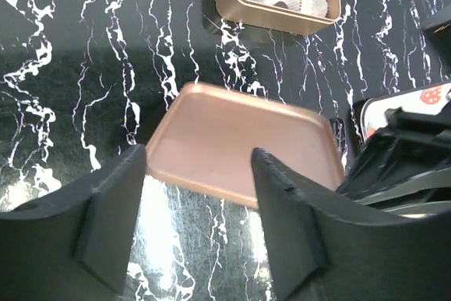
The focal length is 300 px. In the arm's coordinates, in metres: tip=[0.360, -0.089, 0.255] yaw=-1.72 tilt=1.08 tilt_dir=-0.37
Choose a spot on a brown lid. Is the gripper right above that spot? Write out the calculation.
Brown lid: pixel (202, 143)
Where the gripper would land: (149, 160)
Offset right in the image ≈ 0.055 m
Offset up in the image ≈ 0.017 m
Image right, in the arm's axes = (cos(yaw), sin(yaw)) = (cos(-1.72), sin(-1.72)) = (-0.149, -0.989)
Image up, in the arm's axes = (-sin(yaw), cos(yaw)) = (0.989, -0.149)
Move = offset right * image right + offset up * image up = 0.055 * (-0.149, -0.989) + 0.017 * (0.989, -0.149) = (0.009, -0.057) m
Target = tip + move = (0.360, -0.089) + (0.009, -0.057) = (0.369, -0.146) m
Length of the move = sqrt(0.009^2 + (-0.057)^2) = 0.058 m
Lined up (within 0.02 m)? 0.058 >= 0.02, so no
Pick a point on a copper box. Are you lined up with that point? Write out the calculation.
Copper box: pixel (234, 6)
Where the gripper would land: (149, 160)
Offset right in the image ≈ 0.129 m
Offset up in the image ≈ 0.213 m
Image right, in the arm's axes = (cos(yaw), sin(yaw)) = (cos(-1.72), sin(-1.72)) = (-0.149, -0.989)
Image up, in the arm's axes = (-sin(yaw), cos(yaw)) = (0.989, -0.149)
Move = offset right * image right + offset up * image up = 0.129 * (-0.149, -0.989) + 0.213 * (0.989, -0.149) = (0.191, -0.159) m
Target = tip + move = (0.360, -0.089) + (0.191, -0.159) = (0.551, -0.248) m
Length of the move = sqrt(0.191^2 + (-0.159)^2) = 0.249 m
Lined up (within 0.02 m)? 0.249 >= 0.02, so no
